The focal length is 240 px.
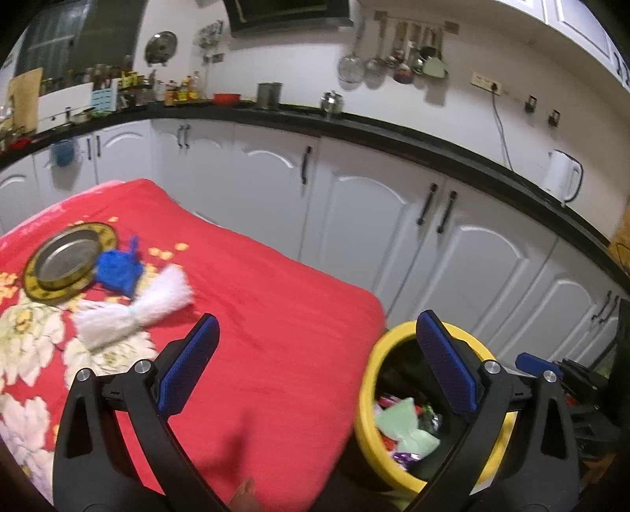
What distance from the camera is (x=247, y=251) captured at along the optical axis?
33.3 cm

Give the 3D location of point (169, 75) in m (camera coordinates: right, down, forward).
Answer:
(-1.226, -1.471, 1.356)

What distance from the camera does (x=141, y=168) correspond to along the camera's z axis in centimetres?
119.3

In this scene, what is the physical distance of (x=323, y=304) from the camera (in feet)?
0.927

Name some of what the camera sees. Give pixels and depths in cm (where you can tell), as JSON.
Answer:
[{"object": "plush red flowered cloth", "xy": [256, 315], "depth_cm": 25.1}, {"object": "steel plate", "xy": [68, 259]}]

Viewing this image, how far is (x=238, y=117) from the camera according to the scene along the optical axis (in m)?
0.800

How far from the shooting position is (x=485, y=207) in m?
0.521

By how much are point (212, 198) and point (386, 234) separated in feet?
2.714

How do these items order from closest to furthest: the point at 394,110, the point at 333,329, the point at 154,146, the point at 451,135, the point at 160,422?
the point at 160,422 < the point at 333,329 < the point at 451,135 < the point at 394,110 < the point at 154,146

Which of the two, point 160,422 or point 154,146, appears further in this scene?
point 154,146

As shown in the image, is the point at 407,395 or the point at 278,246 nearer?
the point at 407,395

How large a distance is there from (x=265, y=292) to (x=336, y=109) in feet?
3.504

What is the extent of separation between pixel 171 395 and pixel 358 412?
214 millimetres

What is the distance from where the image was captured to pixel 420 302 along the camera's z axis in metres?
0.743

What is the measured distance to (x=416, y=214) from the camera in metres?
0.639

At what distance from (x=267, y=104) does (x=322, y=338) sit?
1189 millimetres

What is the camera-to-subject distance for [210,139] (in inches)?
36.51

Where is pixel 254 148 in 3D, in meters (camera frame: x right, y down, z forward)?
(-0.227, -0.383, 0.830)
